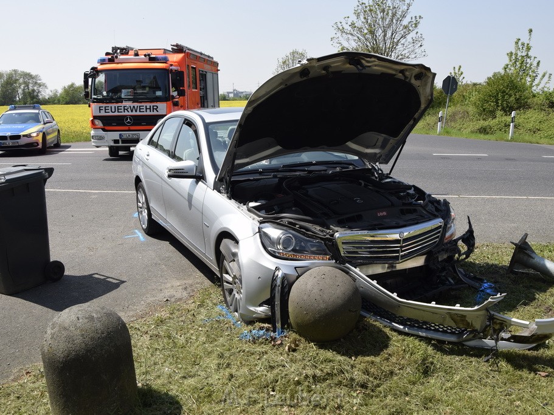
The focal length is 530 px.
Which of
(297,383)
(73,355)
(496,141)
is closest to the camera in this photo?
(73,355)

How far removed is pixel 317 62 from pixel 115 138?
12650 millimetres

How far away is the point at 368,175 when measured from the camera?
542cm

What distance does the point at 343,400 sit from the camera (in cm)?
323

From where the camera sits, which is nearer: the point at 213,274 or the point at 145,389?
the point at 145,389

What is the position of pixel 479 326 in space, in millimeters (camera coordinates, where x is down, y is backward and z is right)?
(797, -3504, 1354)

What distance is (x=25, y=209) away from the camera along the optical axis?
5.18m

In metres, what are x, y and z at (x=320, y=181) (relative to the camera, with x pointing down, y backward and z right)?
(-0.26, -5.17, 0.43)

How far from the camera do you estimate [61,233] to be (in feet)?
24.7

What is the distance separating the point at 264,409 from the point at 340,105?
288cm

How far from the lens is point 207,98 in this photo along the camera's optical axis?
19.5m

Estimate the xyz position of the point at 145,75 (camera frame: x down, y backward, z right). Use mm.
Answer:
(-3866, -15382, -3848)

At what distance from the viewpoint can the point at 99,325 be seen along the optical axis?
2.98m

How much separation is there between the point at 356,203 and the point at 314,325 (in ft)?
4.39

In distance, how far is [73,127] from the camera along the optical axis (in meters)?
34.5

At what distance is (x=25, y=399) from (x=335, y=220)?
99.7 inches

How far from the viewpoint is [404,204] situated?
470 cm

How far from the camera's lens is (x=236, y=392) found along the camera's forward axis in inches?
132

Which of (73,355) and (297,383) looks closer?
(73,355)

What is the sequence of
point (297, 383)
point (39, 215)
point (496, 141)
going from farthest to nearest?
point (496, 141) > point (39, 215) > point (297, 383)

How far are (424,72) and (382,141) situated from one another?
1165 millimetres

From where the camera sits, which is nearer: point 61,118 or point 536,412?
point 536,412

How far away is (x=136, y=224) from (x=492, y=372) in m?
5.73
